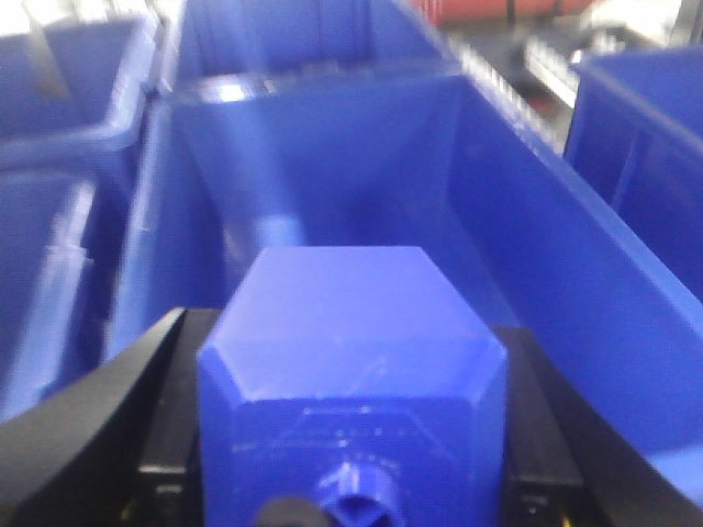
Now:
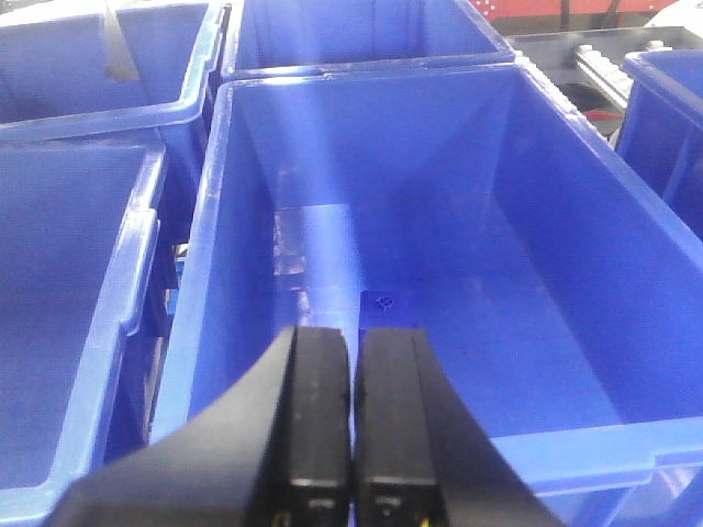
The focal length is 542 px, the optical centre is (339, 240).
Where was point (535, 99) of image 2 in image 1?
[483, 106]
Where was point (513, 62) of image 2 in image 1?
[459, 71]
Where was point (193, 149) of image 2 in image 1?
[129, 173]
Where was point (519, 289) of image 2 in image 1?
[476, 299]
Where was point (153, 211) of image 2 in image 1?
[82, 250]
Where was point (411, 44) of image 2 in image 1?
[359, 46]
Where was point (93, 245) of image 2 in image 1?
[26, 281]
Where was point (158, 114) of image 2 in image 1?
[87, 141]
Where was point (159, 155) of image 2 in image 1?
[89, 184]
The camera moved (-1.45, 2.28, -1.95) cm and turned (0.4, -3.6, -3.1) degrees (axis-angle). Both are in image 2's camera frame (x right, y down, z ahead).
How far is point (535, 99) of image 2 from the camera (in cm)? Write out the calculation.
Same point in image 1: (483, 106)
Lens distortion: small
Corrected for the turn = (483, 106) rotated by (-0.4, 3.6, 3.1) degrees = (527, 116)
Disparity in y = 116 - 99 = 17 px
Pixels from centre = 116 - 240 = -124 px
Depth = (focal length · move down - pixels from centre · move ahead) / disparity = (542 · 2.28 - (-124) · (-1.95)) / 17 = (1235.76 - 241.8) / 17 = 993.96 / 17 = 58.5 cm
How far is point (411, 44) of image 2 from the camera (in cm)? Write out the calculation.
Same point in image 1: (359, 46)
Lens distortion: small
Corrected for the turn = (359, 46) rotated by (-0.4, 3.6, 3.1) degrees = (404, 52)
Disparity in y = 52 - 44 = 8 px, too small to triangulate
Estimated depth ≈ 106.0 cm
